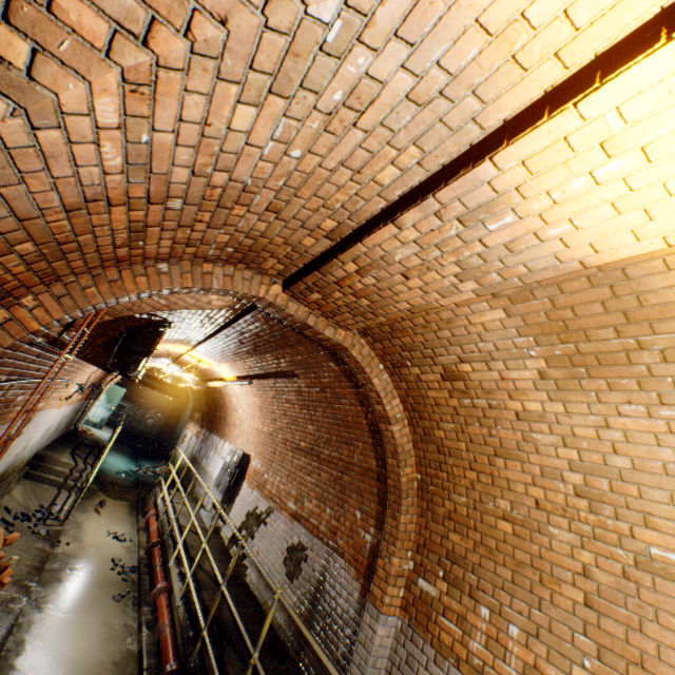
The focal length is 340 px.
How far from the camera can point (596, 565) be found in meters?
2.40

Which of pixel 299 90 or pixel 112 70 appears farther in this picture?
pixel 299 90

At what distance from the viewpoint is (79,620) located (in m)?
5.14

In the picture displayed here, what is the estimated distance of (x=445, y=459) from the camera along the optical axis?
3580 mm

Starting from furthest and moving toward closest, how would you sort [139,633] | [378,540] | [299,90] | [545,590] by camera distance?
[139,633], [378,540], [545,590], [299,90]

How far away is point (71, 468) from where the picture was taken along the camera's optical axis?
904cm

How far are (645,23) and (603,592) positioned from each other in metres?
3.15

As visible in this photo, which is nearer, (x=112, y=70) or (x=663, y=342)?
(x=112, y=70)

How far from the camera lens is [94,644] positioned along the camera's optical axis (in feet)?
15.8

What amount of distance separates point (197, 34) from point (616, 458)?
10.2ft

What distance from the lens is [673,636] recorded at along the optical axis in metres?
2.03

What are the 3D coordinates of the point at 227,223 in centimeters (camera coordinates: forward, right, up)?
(227, -74, 77)

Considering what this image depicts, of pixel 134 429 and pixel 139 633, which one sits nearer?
pixel 139 633

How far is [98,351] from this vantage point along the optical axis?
6.45 meters

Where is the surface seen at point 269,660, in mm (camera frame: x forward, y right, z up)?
(4289, -865, -4108)

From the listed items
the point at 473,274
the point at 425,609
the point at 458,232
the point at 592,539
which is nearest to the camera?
the point at 458,232

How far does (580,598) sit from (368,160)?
3.28 m

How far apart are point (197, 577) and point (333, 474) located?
9.55ft

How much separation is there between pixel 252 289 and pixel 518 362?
2.38 m

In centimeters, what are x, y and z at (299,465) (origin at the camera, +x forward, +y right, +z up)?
(665, -76, -252)

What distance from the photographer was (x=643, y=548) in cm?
219

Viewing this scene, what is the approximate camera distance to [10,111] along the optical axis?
1042 mm

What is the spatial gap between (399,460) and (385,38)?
3723 mm
